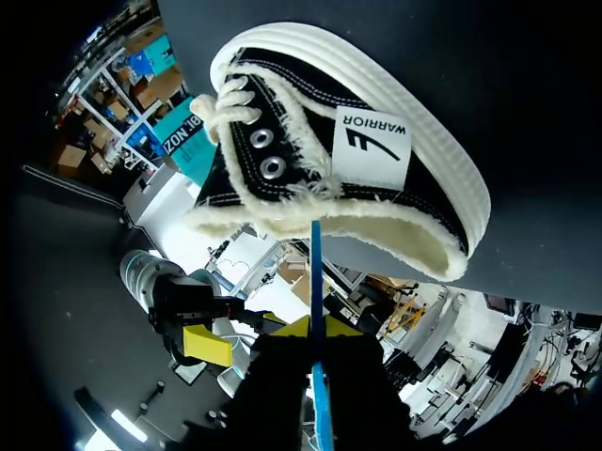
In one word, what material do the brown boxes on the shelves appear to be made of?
Cardboard
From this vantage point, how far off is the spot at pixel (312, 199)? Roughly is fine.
3 in
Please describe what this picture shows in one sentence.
A gripper is positioned at the opening of a black and white shoe with fuzzy trim on a dark surface, with a robot arm, shelves of boxes and a cluttered workspace in the background.
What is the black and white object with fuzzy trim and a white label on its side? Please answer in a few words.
A black canvas shoe
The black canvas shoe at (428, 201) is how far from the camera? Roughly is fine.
3 in
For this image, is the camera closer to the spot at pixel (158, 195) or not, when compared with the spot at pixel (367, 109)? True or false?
False
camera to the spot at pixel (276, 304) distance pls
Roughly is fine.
109 in
